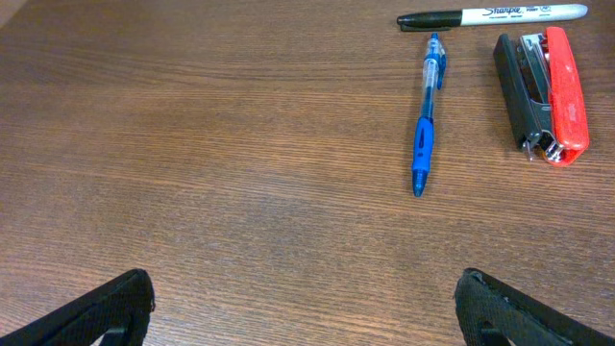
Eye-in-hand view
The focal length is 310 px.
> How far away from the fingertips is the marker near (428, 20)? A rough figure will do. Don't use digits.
Ten inches
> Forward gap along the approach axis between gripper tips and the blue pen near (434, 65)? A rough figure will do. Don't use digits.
Seven inches
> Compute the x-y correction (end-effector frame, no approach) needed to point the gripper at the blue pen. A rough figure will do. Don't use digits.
Four inches right, two inches up
